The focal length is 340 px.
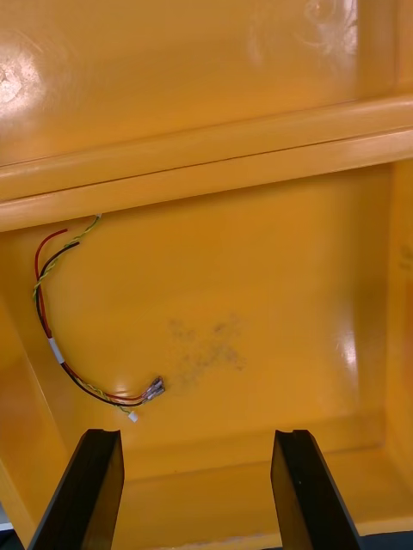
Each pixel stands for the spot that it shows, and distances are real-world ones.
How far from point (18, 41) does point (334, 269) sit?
0.854 ft

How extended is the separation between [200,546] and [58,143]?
33.0 centimetres

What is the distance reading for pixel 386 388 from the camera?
0.988 ft

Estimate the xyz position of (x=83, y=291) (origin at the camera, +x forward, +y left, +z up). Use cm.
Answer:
(26.0, 8.8, -1.3)

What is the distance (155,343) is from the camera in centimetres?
27.8

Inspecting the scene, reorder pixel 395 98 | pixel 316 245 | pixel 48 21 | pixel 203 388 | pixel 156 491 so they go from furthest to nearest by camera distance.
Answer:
pixel 156 491 → pixel 203 388 → pixel 316 245 → pixel 48 21 → pixel 395 98

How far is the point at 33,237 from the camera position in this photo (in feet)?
0.80

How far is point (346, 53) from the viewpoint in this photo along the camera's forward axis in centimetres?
21.2

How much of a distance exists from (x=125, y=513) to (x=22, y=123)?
0.33 meters

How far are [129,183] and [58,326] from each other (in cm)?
15.1

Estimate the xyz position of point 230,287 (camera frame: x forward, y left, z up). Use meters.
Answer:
(0.264, -0.024, -0.010)

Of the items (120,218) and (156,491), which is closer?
(120,218)

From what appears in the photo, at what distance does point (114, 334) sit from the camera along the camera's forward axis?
0.27m

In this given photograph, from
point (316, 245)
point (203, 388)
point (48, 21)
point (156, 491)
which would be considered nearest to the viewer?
point (48, 21)

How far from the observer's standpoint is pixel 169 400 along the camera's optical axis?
0.30m

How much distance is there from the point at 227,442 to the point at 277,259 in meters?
0.18

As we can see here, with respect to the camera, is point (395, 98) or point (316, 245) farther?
point (316, 245)

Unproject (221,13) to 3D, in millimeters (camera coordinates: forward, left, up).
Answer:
(201, -13, 157)

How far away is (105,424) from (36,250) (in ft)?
0.55

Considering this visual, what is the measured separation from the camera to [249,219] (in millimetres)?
246

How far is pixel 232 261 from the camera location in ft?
0.84

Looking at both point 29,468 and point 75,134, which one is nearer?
point 75,134

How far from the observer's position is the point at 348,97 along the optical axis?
22.0 cm
